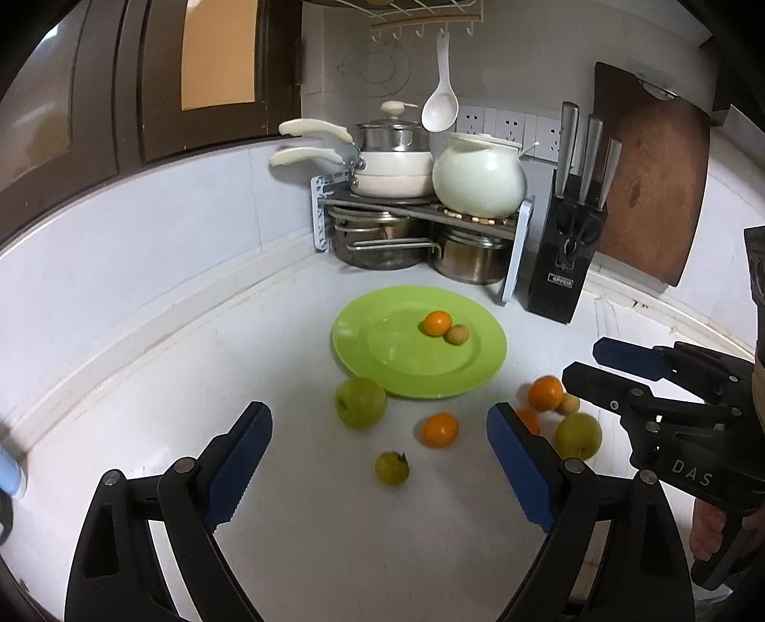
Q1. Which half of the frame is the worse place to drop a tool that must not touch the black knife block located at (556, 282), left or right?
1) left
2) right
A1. 2

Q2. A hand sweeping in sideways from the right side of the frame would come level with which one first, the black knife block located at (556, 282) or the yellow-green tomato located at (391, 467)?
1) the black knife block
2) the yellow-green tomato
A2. 1

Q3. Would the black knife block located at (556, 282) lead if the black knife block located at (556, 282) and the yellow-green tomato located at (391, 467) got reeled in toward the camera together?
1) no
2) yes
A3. 1

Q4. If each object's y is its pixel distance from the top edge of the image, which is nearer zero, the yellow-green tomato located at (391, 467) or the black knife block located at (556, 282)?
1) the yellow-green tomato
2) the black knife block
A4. 2

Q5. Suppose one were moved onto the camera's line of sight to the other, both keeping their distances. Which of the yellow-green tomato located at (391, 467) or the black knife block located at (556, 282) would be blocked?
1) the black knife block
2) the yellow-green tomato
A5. 1

